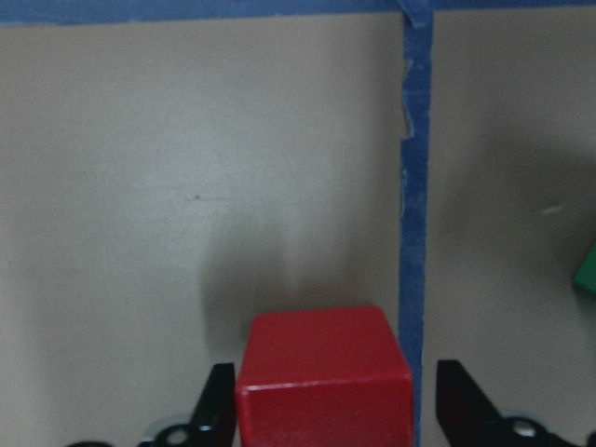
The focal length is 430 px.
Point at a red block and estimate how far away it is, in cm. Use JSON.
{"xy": [326, 377], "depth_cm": 12.7}
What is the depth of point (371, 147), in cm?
16.3
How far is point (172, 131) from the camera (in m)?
0.163
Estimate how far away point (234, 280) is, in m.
0.175
